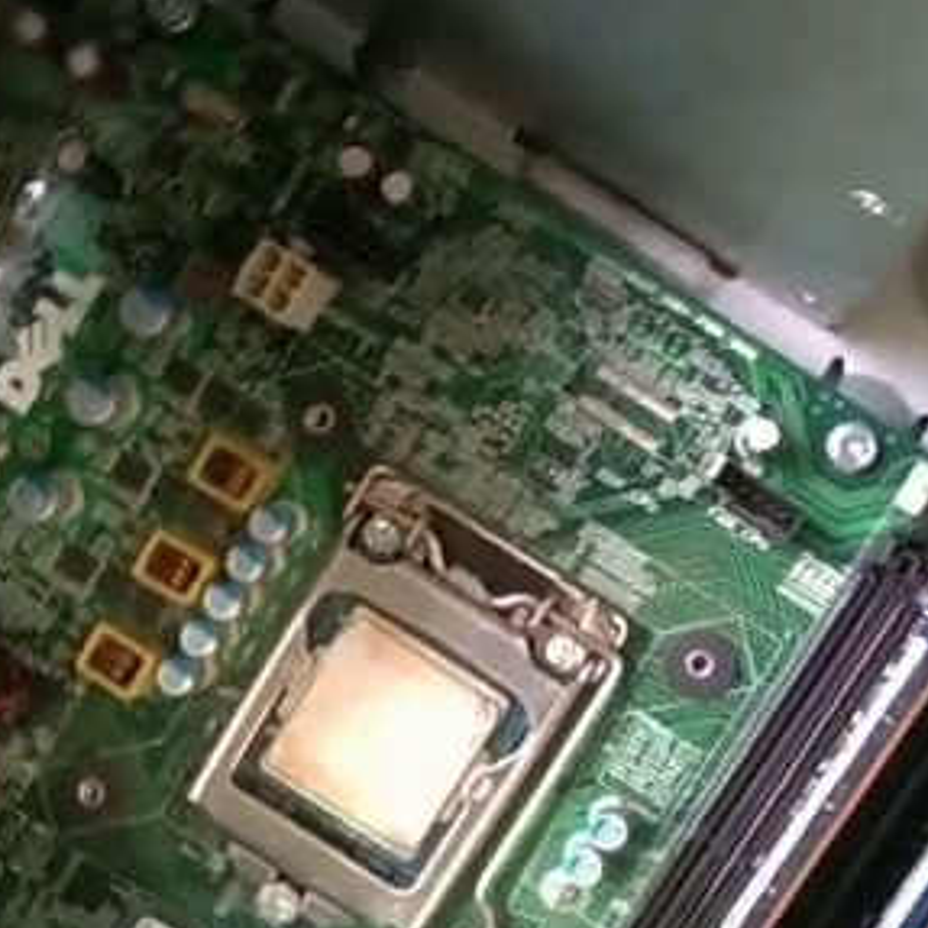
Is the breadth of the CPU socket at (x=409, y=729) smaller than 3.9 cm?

No

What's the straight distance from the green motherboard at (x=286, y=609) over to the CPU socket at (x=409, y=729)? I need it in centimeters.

About 2.8 cm

